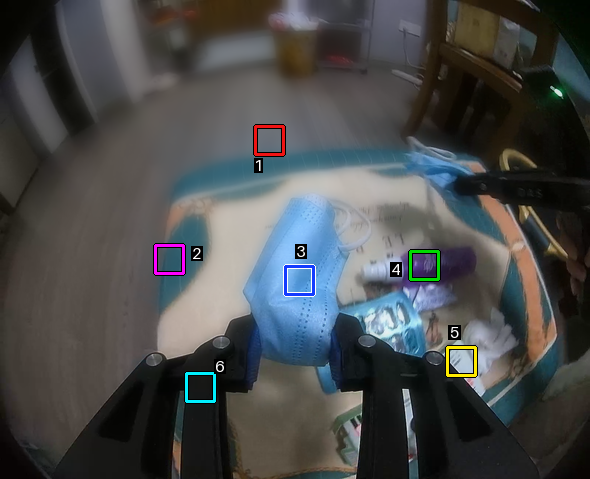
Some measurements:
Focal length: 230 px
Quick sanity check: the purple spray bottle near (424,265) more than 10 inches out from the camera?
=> no
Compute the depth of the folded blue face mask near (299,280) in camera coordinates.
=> 4.1 inches
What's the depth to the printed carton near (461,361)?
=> 5.6 inches
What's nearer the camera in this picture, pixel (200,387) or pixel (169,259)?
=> pixel (200,387)
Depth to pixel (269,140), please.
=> 26.6 inches
